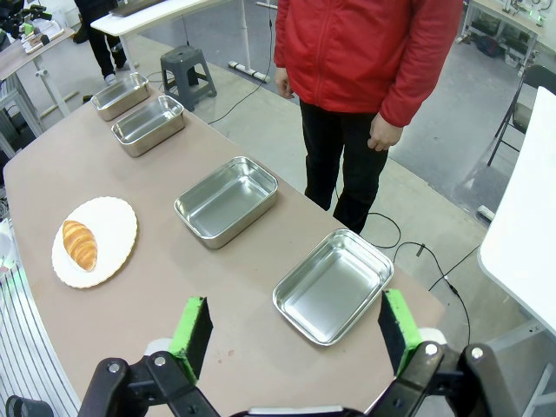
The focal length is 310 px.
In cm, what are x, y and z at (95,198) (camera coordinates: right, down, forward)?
(-42.6, -3.8, 64.6)

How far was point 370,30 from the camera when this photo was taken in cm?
58.9

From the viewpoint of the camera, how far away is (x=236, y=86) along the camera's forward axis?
2465 mm

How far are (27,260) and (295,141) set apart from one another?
1738 mm

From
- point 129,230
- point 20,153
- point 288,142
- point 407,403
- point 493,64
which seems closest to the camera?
point 407,403

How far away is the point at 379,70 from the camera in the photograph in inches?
26.20

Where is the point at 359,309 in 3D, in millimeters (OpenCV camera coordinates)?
(131, 154, 482)

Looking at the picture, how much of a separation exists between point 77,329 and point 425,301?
25.43 inches

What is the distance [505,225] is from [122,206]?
85.8 centimetres

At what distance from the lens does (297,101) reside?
229.3cm

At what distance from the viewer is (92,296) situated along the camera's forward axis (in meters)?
0.525

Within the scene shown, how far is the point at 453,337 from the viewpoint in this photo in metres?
1.254

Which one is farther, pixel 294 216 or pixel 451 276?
pixel 451 276

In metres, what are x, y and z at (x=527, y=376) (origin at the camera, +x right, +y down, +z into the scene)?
(1.260, 0.819, 1.060)

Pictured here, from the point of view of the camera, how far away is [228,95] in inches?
94.14

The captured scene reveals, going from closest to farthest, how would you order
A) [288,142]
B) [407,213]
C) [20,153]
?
1. [20,153]
2. [407,213]
3. [288,142]

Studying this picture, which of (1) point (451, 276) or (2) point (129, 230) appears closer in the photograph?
(2) point (129, 230)

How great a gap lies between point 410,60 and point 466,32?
159.37 inches

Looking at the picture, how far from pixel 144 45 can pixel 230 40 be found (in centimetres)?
115.9

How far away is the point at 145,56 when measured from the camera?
302.8 cm

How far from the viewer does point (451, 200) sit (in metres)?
1.712

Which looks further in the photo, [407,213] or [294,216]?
[407,213]

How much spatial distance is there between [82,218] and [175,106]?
0.374 m
